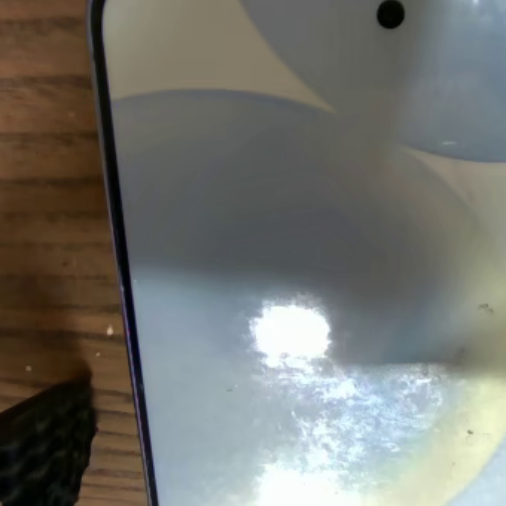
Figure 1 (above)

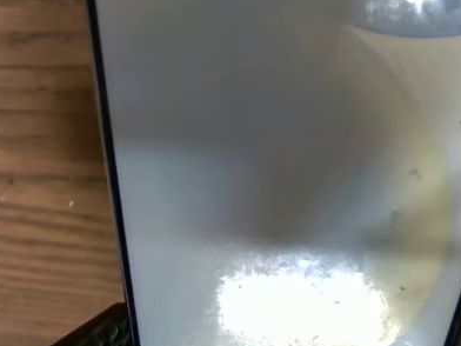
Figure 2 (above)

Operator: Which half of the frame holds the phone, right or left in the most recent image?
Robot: right
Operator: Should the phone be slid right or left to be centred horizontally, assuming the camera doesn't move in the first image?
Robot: left
